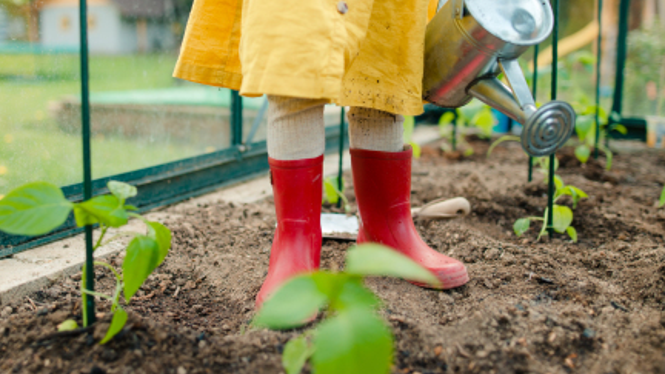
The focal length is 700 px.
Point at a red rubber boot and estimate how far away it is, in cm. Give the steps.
Location: (294, 220)
Edge pixels: (257, 308), (304, 159)
Apparent span = sqrt((304 - 257)^2 + (308 - 159)^2) = 156 px
Real span ≈ 22.4 cm
Distance from the camera = focal length * real span / apparent span = 700 * 22.4 / 156 = 100.5 cm
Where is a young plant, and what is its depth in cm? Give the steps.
Location: (93, 211)
Edge pixels: (11, 191), (153, 271)
Apparent span = sqrt((153 - 11)^2 + (271 - 191)^2) = 163 px
Real span ≈ 17.3 cm
Distance from the camera = focal length * real span / apparent span = 700 * 17.3 / 163 = 74.3 cm
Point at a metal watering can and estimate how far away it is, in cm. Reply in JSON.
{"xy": [493, 42], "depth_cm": 90.0}
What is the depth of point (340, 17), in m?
0.92
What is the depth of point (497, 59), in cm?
92.7
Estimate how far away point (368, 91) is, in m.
1.02
